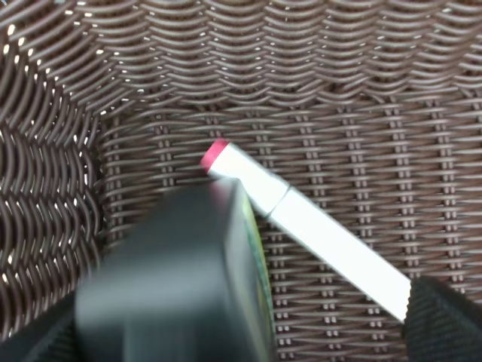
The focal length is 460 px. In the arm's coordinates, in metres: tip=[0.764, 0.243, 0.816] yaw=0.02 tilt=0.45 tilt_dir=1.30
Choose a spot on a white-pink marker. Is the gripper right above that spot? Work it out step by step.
White-pink marker: at (302, 223)
Where the gripper would land: (226, 253)
Error right in the picture ≈ 0.031 m
Error up in the picture ≈ 0.014 m
Picture right, in the arm's axes = (cos(yaw), sin(yaw)) = (cos(0.02), sin(0.02)) = (1.000, 0.020)
Picture up, in the arm's axes = (-sin(yaw), cos(yaw)) = (-0.020, 1.000)
Move = error right × picture right + error up × picture up = 0.031 × (1.000, 0.020) + 0.014 × (-0.020, 1.000) = (0.031, 0.015) m
New position = tip + move = (0.764, 0.243) + (0.031, 0.015) = (0.795, 0.258) m
Distance to move = √(0.031² + 0.015²) = 0.034 m
Lined up (within 0.02 m)? 0.034 ≥ 0.02, so no
